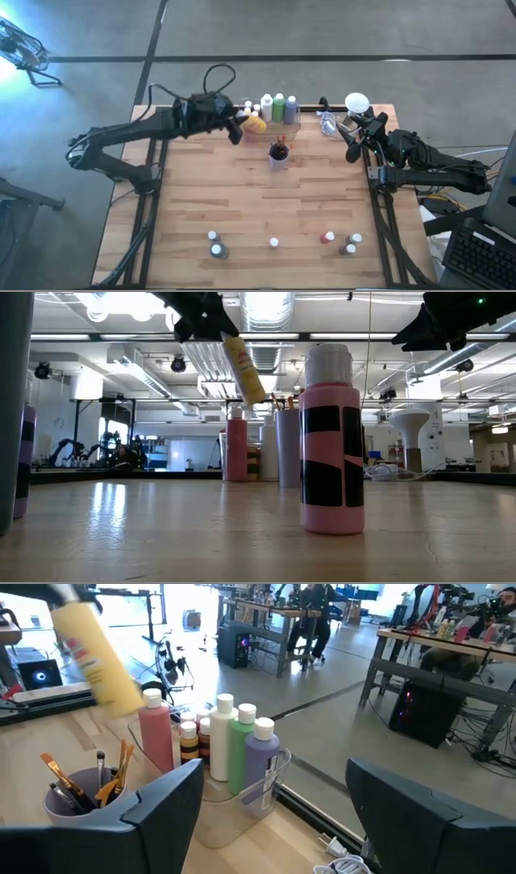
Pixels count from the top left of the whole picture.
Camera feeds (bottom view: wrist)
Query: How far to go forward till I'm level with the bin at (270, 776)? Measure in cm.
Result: 23.2
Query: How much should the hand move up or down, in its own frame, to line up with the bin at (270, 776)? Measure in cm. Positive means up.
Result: -14.4
